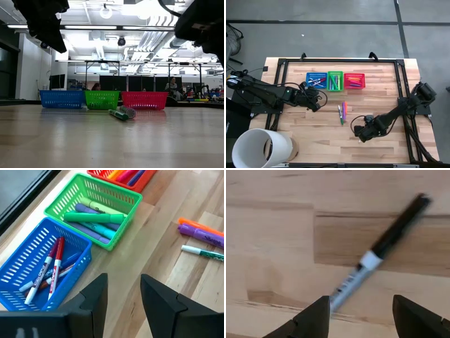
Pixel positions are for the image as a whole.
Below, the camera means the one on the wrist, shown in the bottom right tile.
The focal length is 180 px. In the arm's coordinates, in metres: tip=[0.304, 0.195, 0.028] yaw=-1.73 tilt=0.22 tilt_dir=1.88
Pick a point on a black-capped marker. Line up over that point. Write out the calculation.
Black-capped marker: at (379, 248)
Spot straight below the gripper: (369, 274)
Error right in the image ≈ 0.006 m
Error up in the image ≈ 0.020 m
Image right, in the arm's axes = (cos(yaw), sin(yaw)) = (cos(-1.73), sin(-1.73)) = (-0.159, -0.987)
Image up, in the arm's axes = (-sin(yaw), cos(yaw)) = (0.987, -0.159)
Move = error right × image right + error up × image up = 0.006 × (-0.159, -0.987) + 0.020 × (0.987, -0.159) = (0.019, -0.009) m
New position = tip + move = (0.304, 0.195) + (0.019, -0.009) = (0.323, 0.186) m
Length of the move = √(0.019² + (-0.009)²) = 0.021 m
Lined up before the move (within 0.02 m)? 0.021 ≥ 0.02, so no
